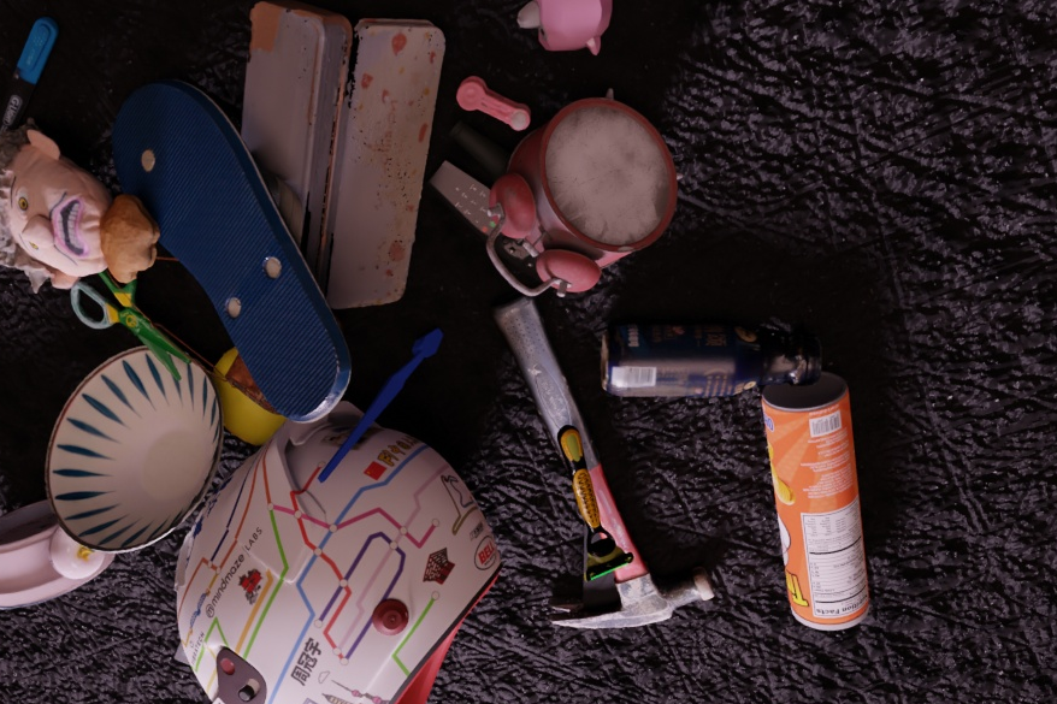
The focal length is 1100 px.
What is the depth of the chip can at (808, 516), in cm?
88.8
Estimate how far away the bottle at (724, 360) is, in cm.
84.6
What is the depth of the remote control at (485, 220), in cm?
83.9
